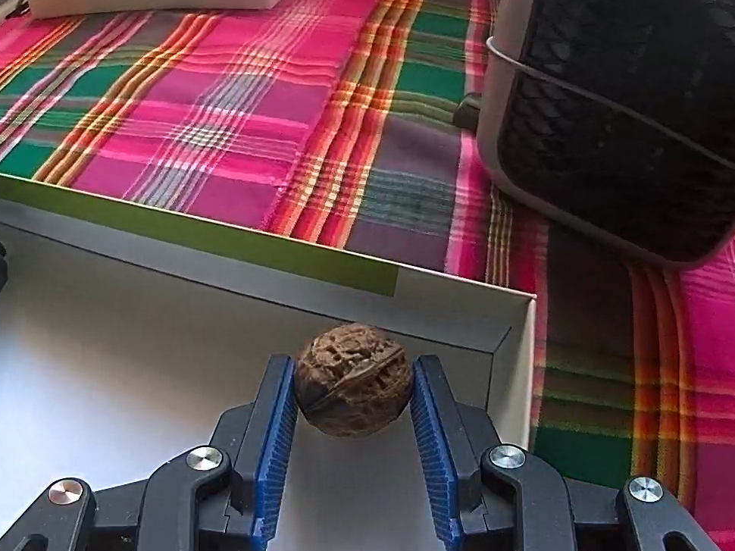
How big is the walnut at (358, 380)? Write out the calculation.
Physical size: about 2.8 cm
Endpoints: (295, 380), (411, 380)
Size in pixels = 411 - 295 = 116 px
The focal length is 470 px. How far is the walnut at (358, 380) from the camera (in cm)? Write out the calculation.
Depth = focal length * physical size / size in pixels = 470 * 2.8 / 116 = 11.3 cm
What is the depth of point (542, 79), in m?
0.133
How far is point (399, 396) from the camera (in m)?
0.108
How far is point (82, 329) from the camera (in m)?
0.143
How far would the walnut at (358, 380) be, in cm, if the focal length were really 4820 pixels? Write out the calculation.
Depth = focal length * physical size / size in pixels = 4820 * 2.8 / 116 = 116.3 cm
